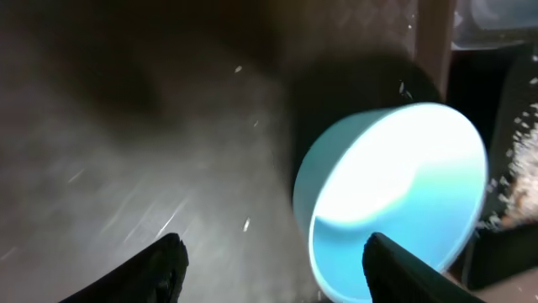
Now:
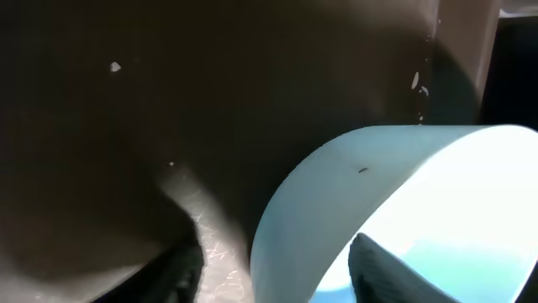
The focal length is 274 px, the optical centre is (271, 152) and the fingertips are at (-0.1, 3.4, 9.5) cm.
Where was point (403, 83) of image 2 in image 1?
[393, 88]
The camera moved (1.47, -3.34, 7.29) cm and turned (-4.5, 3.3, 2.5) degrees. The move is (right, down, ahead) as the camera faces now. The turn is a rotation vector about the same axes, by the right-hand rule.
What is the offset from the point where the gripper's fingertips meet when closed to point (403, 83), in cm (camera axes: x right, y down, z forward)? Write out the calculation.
In image 1: (393, 88)
Lens distortion: small
Without the rotation = (393, 88) rotated by (4.5, -3.3, -2.5) degrees = (374, 62)
Shift in x = 374 - 403 = -29 px
Pixels from centre = 374 - 271 = 103 px
Depth = (focal length * move right - pixels from centre * move ahead) / shift = (274 * 1.47 - 103 * 7.29) / (-29) = (402.78 - 750.87) / (-29) = -348.09 / (-29) = 12.0 cm
Right of the camera = (x - centre x) * depth / focal length = (403 - 271) * 12.0 / 274 = 5.8 cm
Down from the camera = (y - centre y) * depth / focal length = (83 - 152) * 12.0 / 274 = -3.0 cm
From the fingertips = (right, down, depth) - fingertips = (5.8, -3.0, 12.0) - (-0.1, 3.4, 9.5) = (5.9, -6.4, 2.5) cm
Would closing now pinch that exact spot? no
